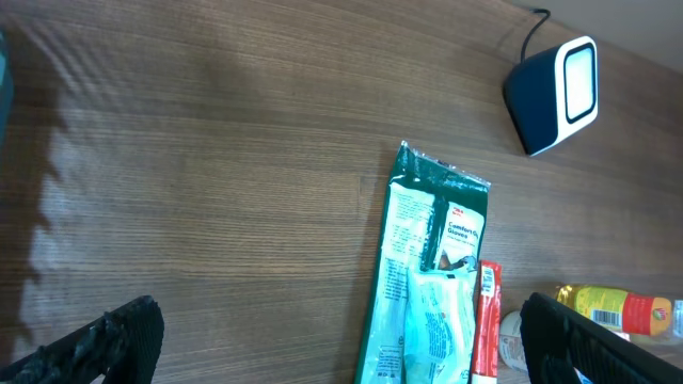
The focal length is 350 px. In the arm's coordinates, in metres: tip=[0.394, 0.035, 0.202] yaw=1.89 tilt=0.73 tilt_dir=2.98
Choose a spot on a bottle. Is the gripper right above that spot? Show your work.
Bottle: pixel (638, 315)
Where the gripper would land: (242, 274)
Gap right in the picture ≈ 0.400 m
Gap up in the picture ≈ -0.044 m
Picture right, in the arm's axes = (cos(yaw), sin(yaw)) = (cos(1.89), sin(1.89)) = (-0.314, 0.949)
Picture up, in the arm's axes = (-sin(yaw), cos(yaw)) = (-0.949, -0.314)
Move = gap right × picture right + gap up × picture up = 0.400 × (-0.314, 0.949) + (-0.044) × (-0.949, -0.314) = (-0.084, 0.393) m
Target = tip + move = (0.394, 0.035) + (-0.084, 0.393) = (0.310, 0.428) m
Length of the move = √((-0.084)² + 0.393²) = 0.402 m
Lined up (within 0.02 m)? 0.402 ≥ 0.02, so no
